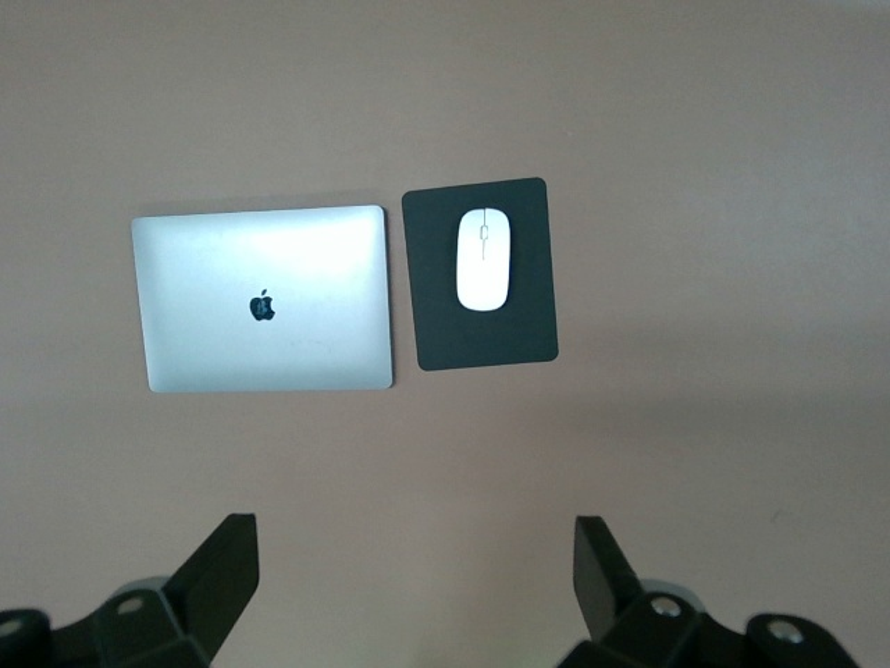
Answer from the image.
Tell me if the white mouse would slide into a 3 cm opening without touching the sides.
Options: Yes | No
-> No
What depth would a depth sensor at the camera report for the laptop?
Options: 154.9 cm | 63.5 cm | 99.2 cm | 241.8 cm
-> 63.5 cm
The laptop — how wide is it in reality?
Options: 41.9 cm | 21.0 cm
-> 21.0 cm
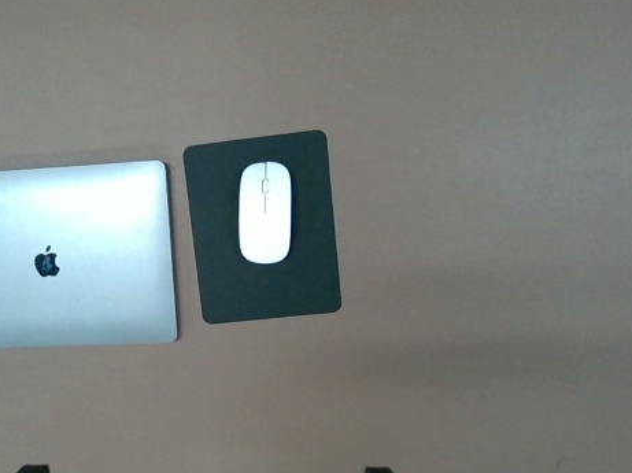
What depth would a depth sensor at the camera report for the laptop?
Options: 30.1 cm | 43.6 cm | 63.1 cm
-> 63.1 cm
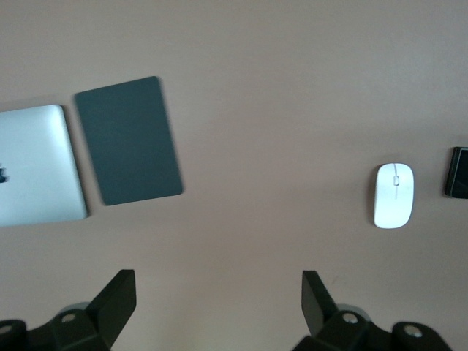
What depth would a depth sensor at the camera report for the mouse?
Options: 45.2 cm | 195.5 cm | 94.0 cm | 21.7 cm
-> 45.2 cm
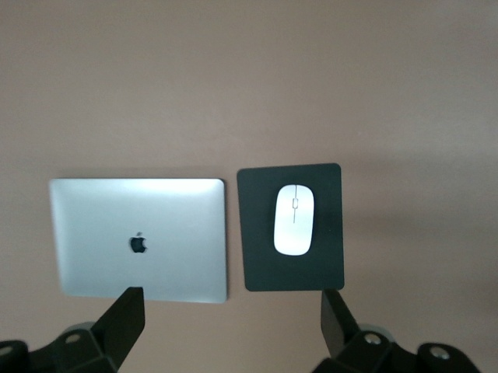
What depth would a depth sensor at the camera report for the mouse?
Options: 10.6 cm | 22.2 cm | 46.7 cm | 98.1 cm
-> 46.7 cm
